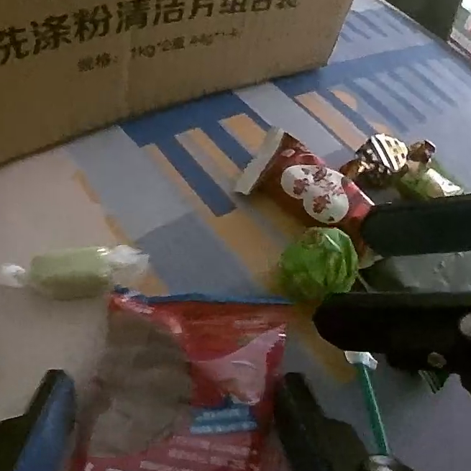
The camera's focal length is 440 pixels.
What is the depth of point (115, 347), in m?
0.126
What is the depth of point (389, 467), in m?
0.074
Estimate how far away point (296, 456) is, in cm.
9.6
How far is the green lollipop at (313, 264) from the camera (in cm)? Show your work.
True size ≈ 2.4 cm
Edges: (280, 275), (355, 251)
Size in the image = √((355 - 280)² + (275 - 251)²) = 79 px
Distance from the camera = focal length × true size / size in the image = 440 × 2.4 / 79 = 13.4 cm
